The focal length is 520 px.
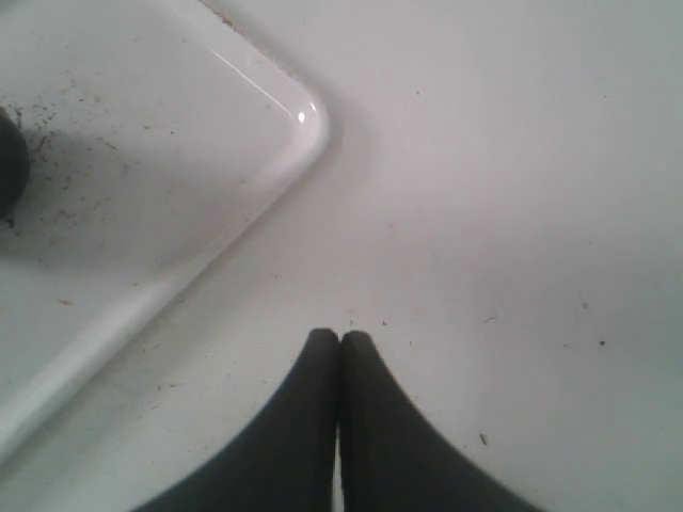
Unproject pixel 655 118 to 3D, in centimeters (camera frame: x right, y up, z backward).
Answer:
(18.4, 6.7, -31.0)

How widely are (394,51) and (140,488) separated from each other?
0.25 meters

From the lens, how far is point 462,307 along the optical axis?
0.25 meters

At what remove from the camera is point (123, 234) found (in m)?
0.24

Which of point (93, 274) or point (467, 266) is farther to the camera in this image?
point (467, 266)

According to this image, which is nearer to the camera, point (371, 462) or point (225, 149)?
point (371, 462)

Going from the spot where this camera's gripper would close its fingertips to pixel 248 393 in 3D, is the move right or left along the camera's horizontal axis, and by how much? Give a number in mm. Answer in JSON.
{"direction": "left", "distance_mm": 39}

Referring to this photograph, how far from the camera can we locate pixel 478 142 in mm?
287

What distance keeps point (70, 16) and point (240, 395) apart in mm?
213

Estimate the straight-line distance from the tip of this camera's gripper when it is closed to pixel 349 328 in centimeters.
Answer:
12.1

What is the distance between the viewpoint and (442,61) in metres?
0.30

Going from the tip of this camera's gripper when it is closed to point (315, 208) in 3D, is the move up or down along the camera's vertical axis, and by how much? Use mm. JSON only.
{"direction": "up", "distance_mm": 44}

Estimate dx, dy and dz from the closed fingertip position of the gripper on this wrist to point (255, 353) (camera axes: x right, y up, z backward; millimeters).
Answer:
(-36, -21, -110)

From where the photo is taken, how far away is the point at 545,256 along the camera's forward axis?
268mm

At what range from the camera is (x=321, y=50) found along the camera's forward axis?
294mm

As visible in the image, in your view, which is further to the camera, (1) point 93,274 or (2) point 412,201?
(2) point 412,201

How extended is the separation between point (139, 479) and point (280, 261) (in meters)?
0.10

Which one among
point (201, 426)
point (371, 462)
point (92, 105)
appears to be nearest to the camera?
point (371, 462)

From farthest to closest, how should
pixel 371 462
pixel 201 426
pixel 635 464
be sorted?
pixel 635 464
pixel 201 426
pixel 371 462

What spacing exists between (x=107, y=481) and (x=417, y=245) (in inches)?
6.54

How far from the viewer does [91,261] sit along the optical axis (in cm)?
23.3

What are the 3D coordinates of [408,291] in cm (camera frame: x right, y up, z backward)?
(3.2, -2.8, -25.1)

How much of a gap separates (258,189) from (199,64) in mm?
79

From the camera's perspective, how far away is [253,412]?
22.2 centimetres

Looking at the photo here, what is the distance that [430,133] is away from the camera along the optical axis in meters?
0.28

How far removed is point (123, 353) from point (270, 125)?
129mm

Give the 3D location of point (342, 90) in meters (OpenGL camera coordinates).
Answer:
(0.001, 0.078, -0.286)
